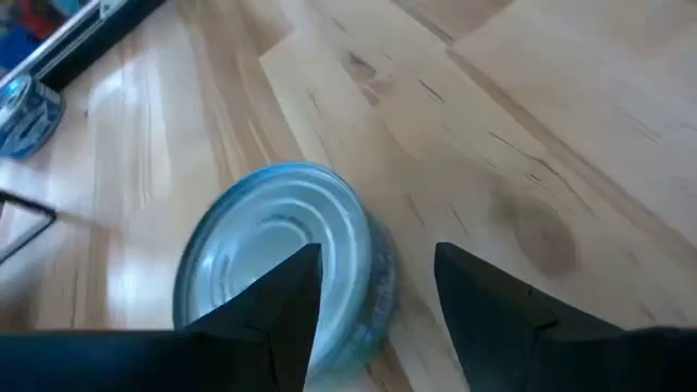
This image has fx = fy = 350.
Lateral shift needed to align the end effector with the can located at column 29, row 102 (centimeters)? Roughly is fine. Left: 33 centimeters.
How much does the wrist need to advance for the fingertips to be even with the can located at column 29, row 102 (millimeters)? 256 millimeters.
